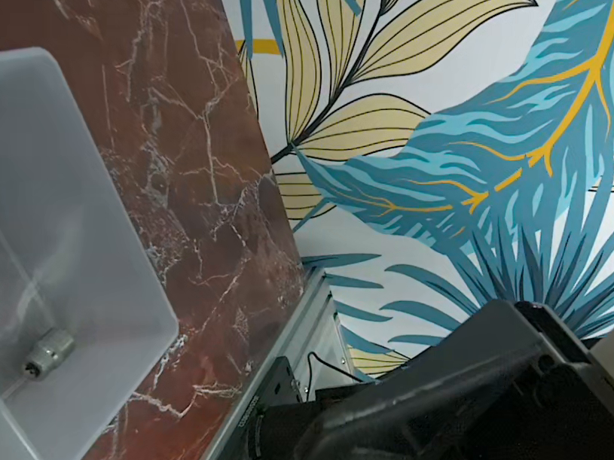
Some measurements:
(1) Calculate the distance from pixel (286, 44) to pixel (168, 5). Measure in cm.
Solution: 20.2 centimetres
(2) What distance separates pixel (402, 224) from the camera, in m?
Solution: 0.701 metres
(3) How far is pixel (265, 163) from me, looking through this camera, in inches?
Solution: 25.1 inches
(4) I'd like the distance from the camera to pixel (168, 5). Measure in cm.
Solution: 50.2 centimetres
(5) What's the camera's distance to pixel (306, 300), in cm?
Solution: 66.9 centimetres
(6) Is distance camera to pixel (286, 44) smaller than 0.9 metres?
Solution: Yes
